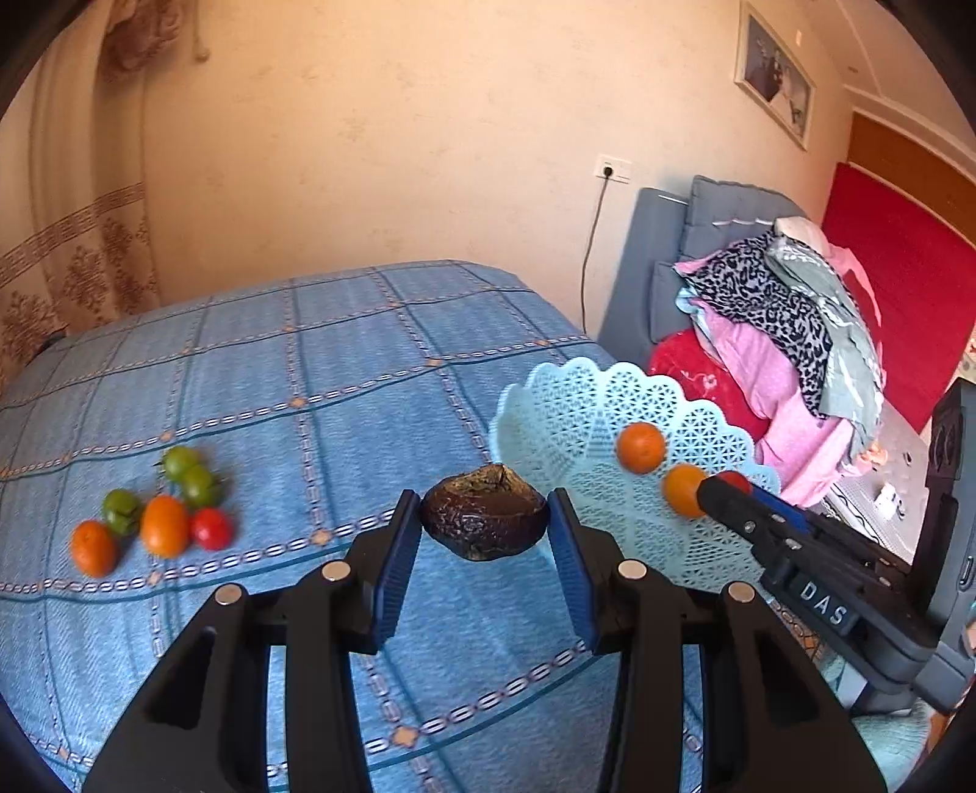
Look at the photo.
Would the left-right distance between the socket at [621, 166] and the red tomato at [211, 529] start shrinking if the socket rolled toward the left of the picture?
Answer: yes
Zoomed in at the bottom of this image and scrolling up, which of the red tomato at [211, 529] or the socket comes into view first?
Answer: the red tomato
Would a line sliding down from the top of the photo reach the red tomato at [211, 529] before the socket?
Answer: no
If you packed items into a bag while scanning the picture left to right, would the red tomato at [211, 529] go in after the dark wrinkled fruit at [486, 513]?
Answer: no
